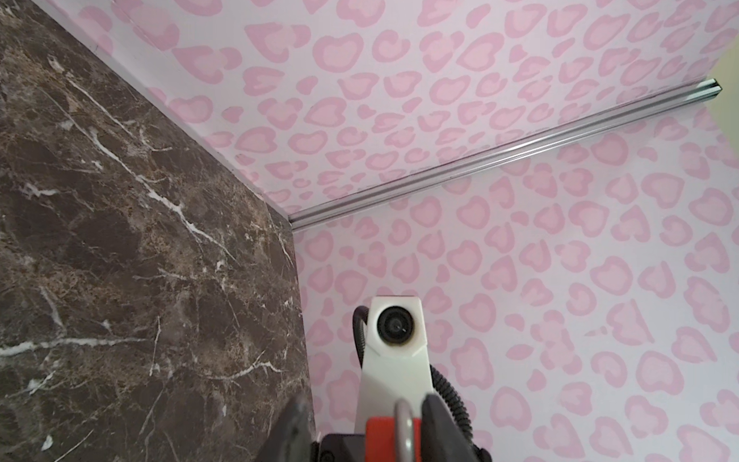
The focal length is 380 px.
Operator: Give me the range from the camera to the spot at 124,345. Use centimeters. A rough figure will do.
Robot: 35 centimeters.
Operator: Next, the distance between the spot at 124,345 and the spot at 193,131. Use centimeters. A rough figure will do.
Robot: 33 centimeters.
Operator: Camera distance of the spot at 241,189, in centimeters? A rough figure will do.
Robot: 66 centimeters.
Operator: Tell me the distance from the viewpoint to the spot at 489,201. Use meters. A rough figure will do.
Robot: 0.86 meters.
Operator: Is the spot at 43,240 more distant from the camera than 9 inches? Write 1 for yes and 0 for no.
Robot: 1
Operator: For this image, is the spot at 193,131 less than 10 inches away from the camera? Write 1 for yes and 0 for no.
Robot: 0
